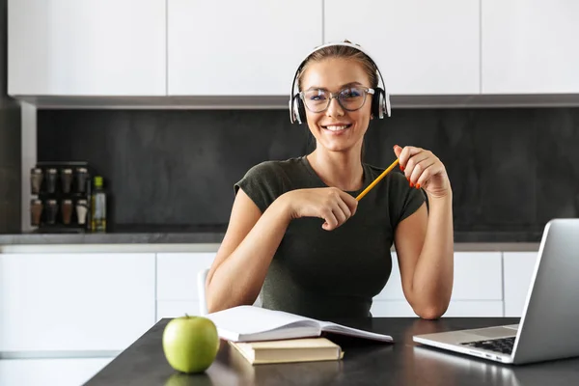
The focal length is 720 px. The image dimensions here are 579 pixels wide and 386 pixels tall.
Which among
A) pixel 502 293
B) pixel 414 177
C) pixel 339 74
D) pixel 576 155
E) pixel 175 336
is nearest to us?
pixel 175 336

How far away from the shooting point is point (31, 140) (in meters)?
3.50

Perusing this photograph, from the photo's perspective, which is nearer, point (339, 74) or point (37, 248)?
point (339, 74)

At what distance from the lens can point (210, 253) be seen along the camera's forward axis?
2889 millimetres

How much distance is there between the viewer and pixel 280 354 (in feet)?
3.52

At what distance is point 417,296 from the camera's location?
5.36 feet

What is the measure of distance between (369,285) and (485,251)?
1.34m

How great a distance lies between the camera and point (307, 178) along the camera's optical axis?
1788mm

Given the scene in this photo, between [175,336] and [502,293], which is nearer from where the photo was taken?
[175,336]

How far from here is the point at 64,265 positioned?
114 inches

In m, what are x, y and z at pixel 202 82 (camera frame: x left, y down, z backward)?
(0.39, -0.49, -3.18)

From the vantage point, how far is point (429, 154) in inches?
56.7

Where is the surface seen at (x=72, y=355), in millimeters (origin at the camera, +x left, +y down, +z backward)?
(873, 656, -2893)

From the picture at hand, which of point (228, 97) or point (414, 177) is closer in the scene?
point (414, 177)

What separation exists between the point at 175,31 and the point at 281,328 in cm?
229

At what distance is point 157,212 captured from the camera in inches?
140

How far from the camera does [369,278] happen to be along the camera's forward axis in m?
1.72

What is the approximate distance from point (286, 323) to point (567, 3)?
2.57m

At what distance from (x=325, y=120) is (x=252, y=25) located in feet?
5.31

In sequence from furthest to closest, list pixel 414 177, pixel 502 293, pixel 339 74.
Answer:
1. pixel 502 293
2. pixel 339 74
3. pixel 414 177

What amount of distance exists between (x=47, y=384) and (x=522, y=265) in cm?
196

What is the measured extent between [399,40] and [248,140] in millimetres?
894

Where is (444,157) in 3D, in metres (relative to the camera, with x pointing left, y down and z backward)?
(-0.76, -0.17, -3.54)
